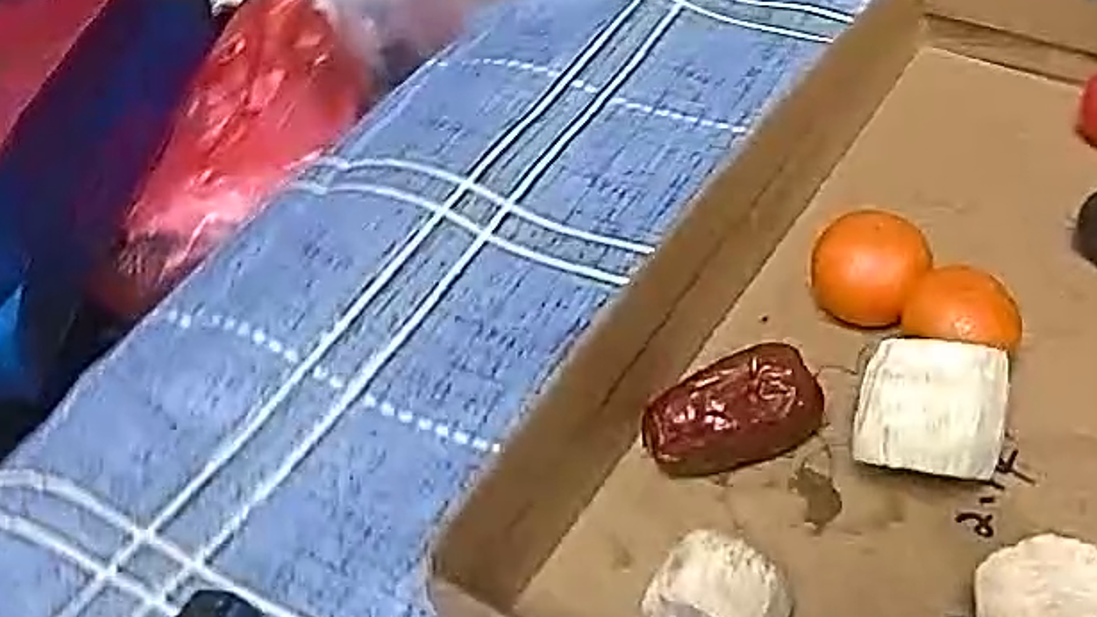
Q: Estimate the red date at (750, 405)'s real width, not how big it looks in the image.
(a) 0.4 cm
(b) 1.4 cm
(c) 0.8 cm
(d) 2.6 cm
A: d
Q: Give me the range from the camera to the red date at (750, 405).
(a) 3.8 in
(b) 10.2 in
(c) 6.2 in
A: b
